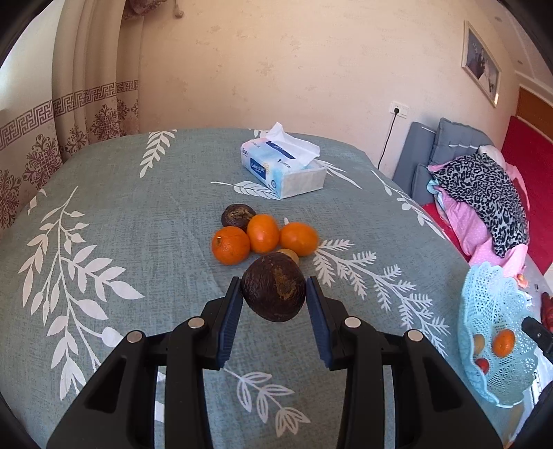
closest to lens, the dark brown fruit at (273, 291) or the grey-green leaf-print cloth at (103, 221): The dark brown fruit.
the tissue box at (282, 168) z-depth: 29.3 centimeters.
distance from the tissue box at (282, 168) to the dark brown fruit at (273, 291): 21.7 centimeters.
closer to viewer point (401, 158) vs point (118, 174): Point (118, 174).
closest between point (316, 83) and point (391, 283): Point (391, 283).
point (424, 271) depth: 24.5 centimeters.
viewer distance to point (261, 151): 33.2 centimeters.
